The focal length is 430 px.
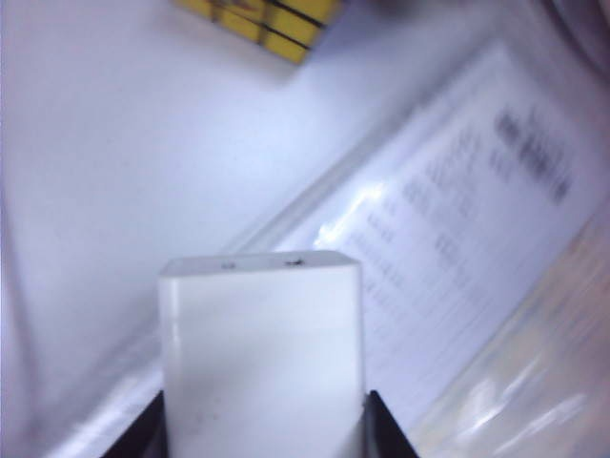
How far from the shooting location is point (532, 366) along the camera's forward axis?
19.5cm

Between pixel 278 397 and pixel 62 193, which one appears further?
pixel 62 193

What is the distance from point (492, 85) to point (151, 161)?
144 millimetres

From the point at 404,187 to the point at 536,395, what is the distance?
11.3 centimetres

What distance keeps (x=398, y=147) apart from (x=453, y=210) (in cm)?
3.6

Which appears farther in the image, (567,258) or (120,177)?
(567,258)

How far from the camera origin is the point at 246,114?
0.172m

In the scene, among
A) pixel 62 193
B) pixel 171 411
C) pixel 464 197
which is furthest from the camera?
pixel 464 197

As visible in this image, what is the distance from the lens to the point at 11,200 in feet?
0.521

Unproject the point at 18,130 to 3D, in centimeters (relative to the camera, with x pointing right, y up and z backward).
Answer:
(-10.6, 3.5, -15.8)

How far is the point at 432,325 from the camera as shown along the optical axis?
7.29 inches

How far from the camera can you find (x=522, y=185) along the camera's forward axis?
19.0cm

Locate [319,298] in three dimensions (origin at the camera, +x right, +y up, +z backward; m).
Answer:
(0.002, -0.014, -0.085)

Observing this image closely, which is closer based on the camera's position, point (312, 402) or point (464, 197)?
point (312, 402)

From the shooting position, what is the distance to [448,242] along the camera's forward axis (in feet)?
0.606

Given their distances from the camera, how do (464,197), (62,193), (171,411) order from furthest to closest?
(464,197) > (62,193) > (171,411)

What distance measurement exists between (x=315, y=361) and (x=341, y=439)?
0.016 metres

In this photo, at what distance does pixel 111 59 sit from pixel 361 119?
9.8cm

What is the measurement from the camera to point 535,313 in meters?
0.194

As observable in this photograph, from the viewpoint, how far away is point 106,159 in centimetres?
16.4

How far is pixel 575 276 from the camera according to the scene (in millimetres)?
197

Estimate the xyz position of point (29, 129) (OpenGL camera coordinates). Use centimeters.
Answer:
(-10.3, 3.6, -15.9)

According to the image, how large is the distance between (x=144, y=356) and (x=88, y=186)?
2.64 inches
